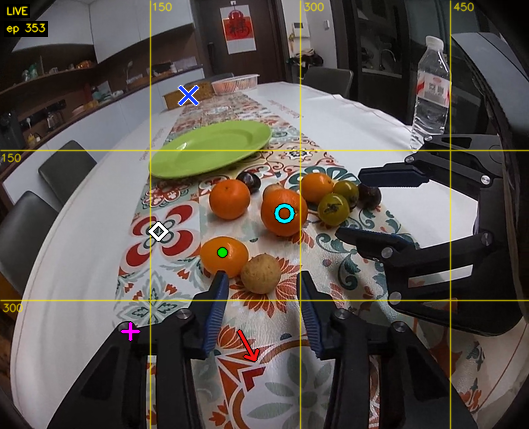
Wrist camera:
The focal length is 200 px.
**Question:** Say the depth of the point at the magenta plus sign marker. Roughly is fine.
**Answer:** 0.06 metres.

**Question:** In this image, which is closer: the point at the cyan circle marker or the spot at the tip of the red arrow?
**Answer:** The spot at the tip of the red arrow.

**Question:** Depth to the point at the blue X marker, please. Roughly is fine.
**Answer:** 0.87 metres.

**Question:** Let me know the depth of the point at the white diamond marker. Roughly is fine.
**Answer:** 0.21 metres.

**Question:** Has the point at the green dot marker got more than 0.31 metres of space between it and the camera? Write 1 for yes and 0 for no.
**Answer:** 0

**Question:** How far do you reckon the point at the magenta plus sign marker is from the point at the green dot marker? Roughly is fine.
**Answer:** 0.09 metres.

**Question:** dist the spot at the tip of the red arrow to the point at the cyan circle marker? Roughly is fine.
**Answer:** 0.11 metres.

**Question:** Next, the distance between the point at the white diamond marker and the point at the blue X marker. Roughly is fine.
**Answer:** 0.99 metres.

